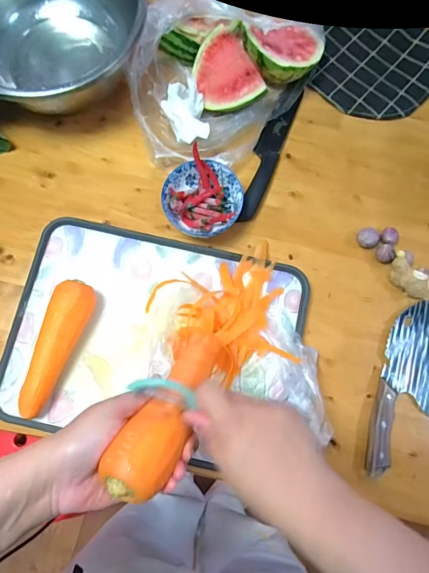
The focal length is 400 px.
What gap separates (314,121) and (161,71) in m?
0.25

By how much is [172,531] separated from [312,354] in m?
0.46

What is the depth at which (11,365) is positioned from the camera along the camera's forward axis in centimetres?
52.6

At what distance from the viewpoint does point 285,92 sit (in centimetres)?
62.7

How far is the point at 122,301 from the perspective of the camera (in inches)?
21.55

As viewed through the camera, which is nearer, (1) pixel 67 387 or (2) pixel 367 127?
(1) pixel 67 387

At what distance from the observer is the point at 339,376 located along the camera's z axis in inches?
21.63

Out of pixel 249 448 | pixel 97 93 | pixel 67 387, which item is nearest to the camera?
pixel 249 448

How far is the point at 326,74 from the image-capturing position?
62.4 cm

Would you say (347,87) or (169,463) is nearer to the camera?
(169,463)

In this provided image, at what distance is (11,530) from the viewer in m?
0.29

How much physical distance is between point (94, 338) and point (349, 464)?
14.87 inches

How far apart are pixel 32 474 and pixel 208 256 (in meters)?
0.35

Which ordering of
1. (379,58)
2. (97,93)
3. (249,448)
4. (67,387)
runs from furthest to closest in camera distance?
(379,58) > (97,93) > (67,387) > (249,448)

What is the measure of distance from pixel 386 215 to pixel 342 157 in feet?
0.36

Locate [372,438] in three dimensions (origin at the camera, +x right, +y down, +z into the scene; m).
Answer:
(0.207, 0.198, 0.518)

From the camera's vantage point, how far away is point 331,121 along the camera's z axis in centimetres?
62.4

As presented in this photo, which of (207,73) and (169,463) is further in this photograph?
(207,73)

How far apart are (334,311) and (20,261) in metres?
0.46

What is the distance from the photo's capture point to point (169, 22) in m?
0.56

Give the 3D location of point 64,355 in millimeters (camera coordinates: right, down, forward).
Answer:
(-189, 88, 500)

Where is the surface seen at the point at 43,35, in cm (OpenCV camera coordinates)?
(-28.0, -40.8, 64.6)

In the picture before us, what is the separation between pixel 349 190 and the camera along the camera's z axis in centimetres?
59.9
